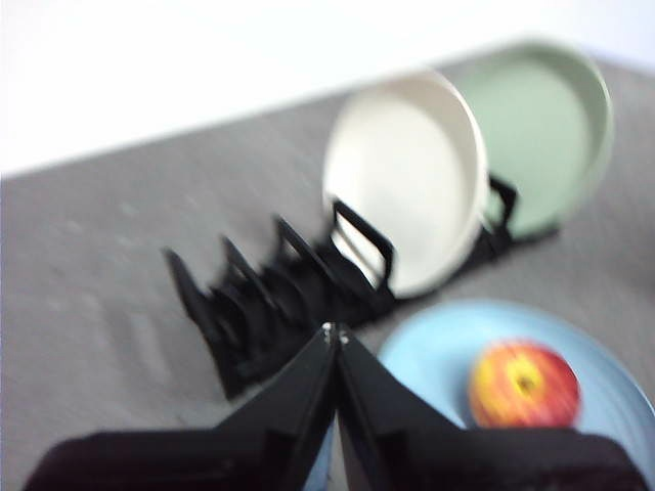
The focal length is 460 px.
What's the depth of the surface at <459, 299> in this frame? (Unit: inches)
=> 17.9 in
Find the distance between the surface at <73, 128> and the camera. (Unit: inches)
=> 27.7 in
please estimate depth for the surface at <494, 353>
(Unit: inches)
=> 13.0 in
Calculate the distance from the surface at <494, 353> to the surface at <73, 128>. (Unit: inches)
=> 26.8 in
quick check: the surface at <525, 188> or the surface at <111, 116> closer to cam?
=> the surface at <525, 188>
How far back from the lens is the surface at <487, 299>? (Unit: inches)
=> 17.8 in
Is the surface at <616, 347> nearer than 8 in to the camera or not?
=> nope
